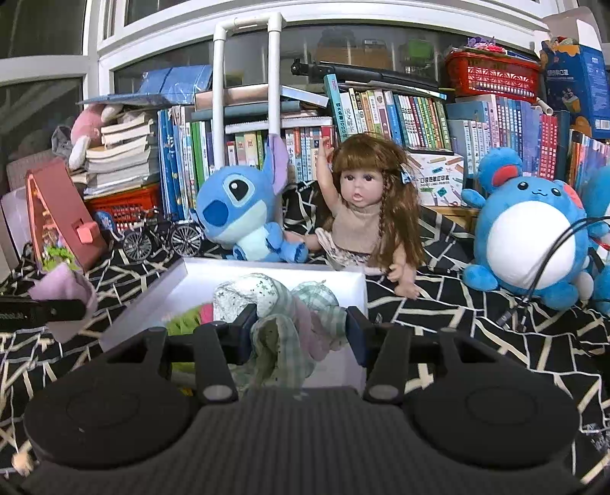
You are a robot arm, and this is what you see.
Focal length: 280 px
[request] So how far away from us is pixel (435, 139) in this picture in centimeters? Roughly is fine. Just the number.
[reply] 49
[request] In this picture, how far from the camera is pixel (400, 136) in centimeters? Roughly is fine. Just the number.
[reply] 50
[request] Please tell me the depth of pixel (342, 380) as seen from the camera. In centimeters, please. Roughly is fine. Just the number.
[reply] 25
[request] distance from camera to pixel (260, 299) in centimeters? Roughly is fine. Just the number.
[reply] 14
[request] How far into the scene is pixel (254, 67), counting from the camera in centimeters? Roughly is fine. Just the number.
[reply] 67
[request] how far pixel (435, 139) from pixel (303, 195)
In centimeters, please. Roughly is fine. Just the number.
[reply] 29
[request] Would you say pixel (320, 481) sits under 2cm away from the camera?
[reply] No
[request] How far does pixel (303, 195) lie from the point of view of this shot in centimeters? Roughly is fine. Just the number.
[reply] 51
